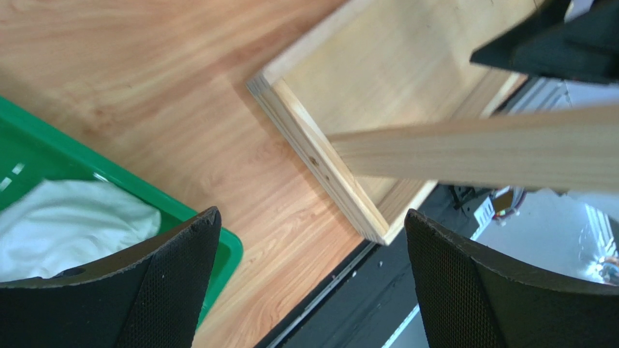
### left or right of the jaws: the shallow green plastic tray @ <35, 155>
The answer is left.

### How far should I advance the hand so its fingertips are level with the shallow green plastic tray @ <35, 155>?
The shallow green plastic tray @ <35, 155> is 8.7 centimeters ahead.

